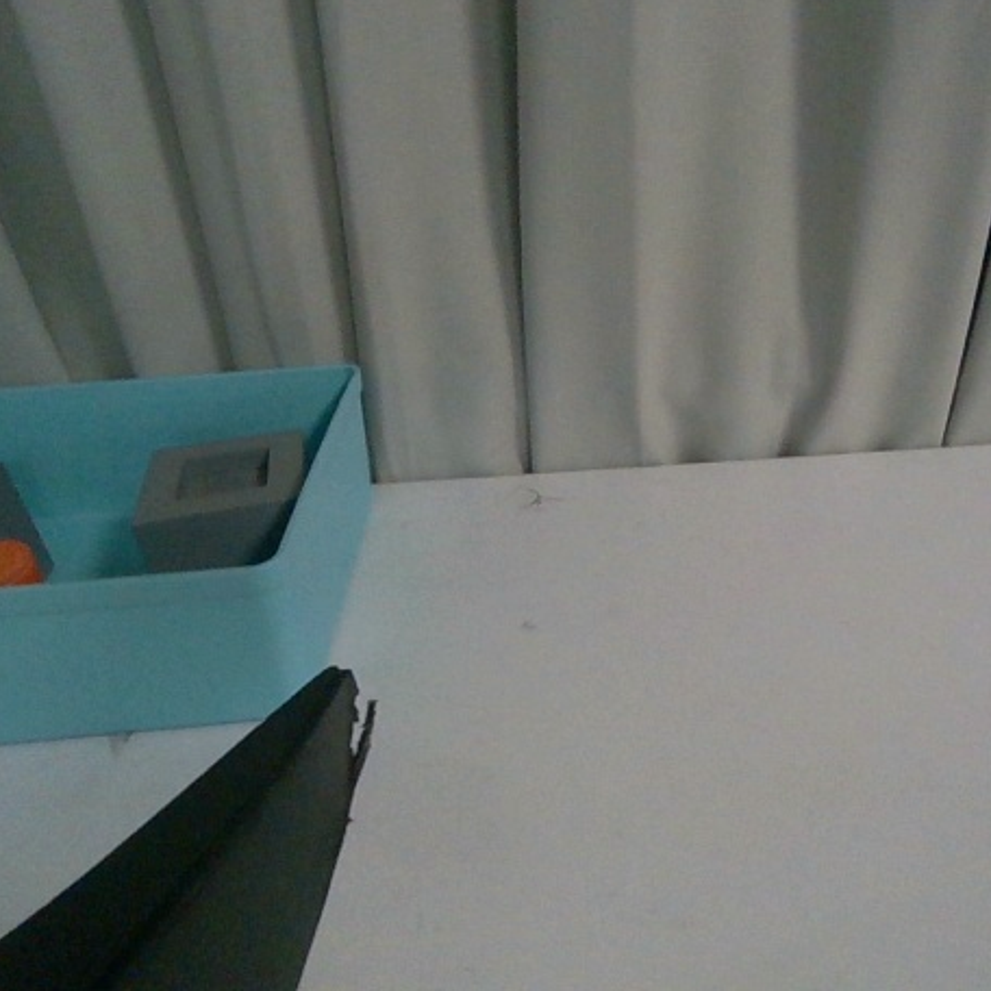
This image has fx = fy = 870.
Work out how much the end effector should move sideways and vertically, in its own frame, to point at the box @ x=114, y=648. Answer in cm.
left: 24.5 cm / down: 20.5 cm
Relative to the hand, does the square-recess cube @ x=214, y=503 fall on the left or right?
left
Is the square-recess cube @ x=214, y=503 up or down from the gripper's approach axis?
down
